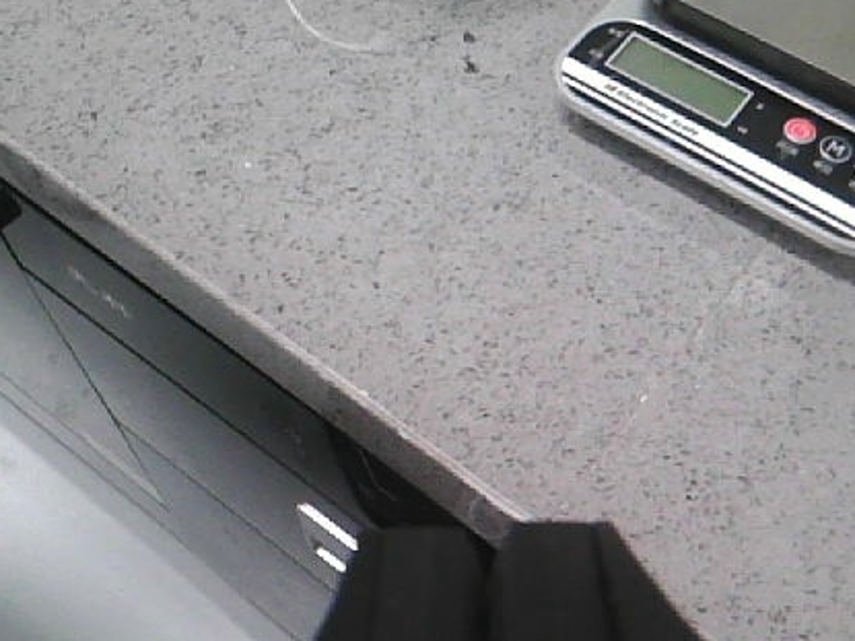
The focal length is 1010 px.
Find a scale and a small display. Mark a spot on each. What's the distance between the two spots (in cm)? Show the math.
Scale: pixel (814, 48), depth: about 38.7 cm
Small display: pixel (705, 93), depth: about 39.1 cm
Difference in the image plane: about 4.3 cm
Depth difference = 39.1 - 38.7 = 0.4 cm
Distance = sqrt(difference in the image plane^2 + depth difference^2) = sqrt(4.3^2 + 0.4^2) = 4.3 cm
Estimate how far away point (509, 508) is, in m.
0.33
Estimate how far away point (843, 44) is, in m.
0.39
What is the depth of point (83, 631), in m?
1.12
